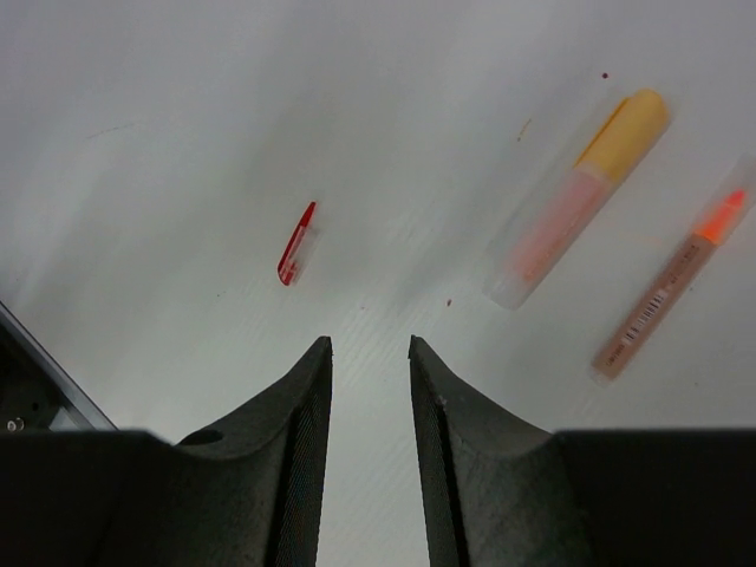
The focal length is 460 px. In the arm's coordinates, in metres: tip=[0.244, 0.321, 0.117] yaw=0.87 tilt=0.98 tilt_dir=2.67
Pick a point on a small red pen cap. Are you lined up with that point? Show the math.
Small red pen cap: at (295, 243)
Where the gripper would land if it went straight down: (435, 337)
Offset right in the picture ≈ -0.082 m
Offset up in the picture ≈ 0.055 m
Picture right, in the arm's axes = (cos(yaw), sin(yaw)) = (cos(0.87), sin(0.87)) = (0.645, 0.764)
Picture up, in the arm's axes = (-sin(yaw), cos(yaw)) = (-0.764, 0.645)
Move = offset right × picture right + offset up × picture up = -0.082 × (0.645, 0.764) + 0.055 × (-0.764, 0.645) = (-0.095, -0.027) m
Goal = tip + move = (0.244, 0.321) + (-0.095, -0.027) = (0.149, 0.294) m
Length of the move = √((-0.095)² + (-0.027)²) = 0.099 m
Lined up (within 0.02 m)? 0.099 ≥ 0.02, so no
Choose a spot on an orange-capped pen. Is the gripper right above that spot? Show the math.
Orange-capped pen: at (579, 195)
Where the gripper would land if it went straight down: (435, 337)
Offset right in the picture ≈ 0.073 m
Offset up in the picture ≈ 0.067 m
Picture right, in the arm's axes = (cos(yaw), sin(yaw)) = (cos(0.87), sin(0.87)) = (0.645, 0.764)
Picture up, in the arm's axes = (-sin(yaw), cos(yaw)) = (-0.764, 0.645)
Move = offset right × picture right + offset up × picture up = 0.073 × (0.645, 0.764) + 0.067 × (-0.764, 0.645) = (-0.004, 0.099) m
Goal = tip + move = (0.244, 0.321) + (-0.004, 0.099) = (0.240, 0.420) m
Length of the move = √((-0.004)² + 0.099²) = 0.099 m
Lined up (within 0.02 m)? 0.099 ≥ 0.02, so no
